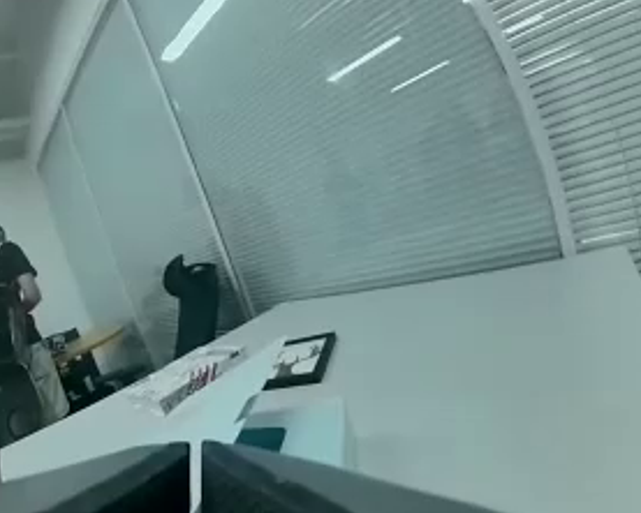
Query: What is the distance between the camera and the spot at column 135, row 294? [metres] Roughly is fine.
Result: It's roughly 1.90 metres from the lens.
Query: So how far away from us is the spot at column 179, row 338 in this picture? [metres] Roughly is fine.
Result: I'd estimate 1.41 metres.
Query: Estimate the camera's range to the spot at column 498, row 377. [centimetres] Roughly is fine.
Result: Approximately 43 centimetres.
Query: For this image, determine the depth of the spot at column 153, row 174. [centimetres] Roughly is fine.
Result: Somewhere near 146 centimetres.
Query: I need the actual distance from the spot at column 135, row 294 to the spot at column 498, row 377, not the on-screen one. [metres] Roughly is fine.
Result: Around 1.98 metres.
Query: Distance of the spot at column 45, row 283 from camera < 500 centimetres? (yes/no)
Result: Yes.
